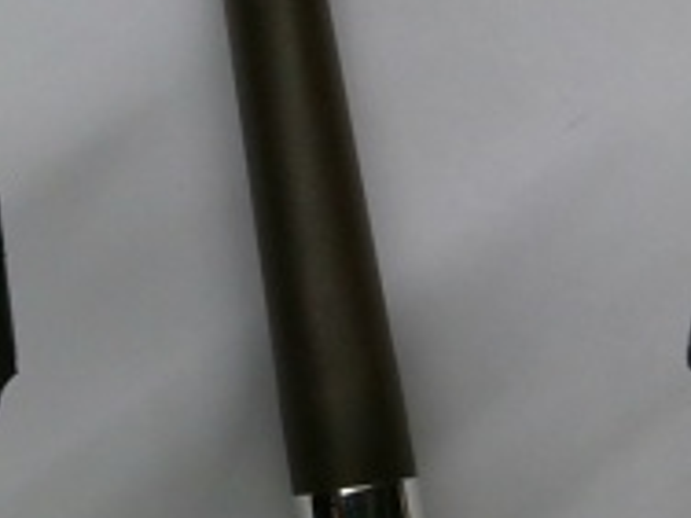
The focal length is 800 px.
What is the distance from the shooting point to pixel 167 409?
13.3 centimetres

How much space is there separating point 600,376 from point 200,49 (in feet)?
0.303

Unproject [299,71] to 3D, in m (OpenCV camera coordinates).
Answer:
(-0.008, -0.032, 0.136)

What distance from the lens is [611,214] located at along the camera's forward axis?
0.144 meters

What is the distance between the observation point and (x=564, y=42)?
5.94 inches

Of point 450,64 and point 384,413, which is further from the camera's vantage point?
point 450,64

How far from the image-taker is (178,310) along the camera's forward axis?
0.449 ft

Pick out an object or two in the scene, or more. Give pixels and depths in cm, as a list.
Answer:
- handle (314, 244): 12.8 cm

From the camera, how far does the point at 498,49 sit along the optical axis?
15.0 cm

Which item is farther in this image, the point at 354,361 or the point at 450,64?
the point at 450,64

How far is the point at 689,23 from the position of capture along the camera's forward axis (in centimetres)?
15.3

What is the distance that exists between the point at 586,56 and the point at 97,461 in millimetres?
113

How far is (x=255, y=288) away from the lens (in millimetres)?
138

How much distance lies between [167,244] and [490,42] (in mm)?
71

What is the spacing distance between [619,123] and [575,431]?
0.184ft

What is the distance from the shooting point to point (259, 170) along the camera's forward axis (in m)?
0.135

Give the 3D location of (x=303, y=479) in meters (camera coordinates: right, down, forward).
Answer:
(-0.007, 0.033, 0.122)
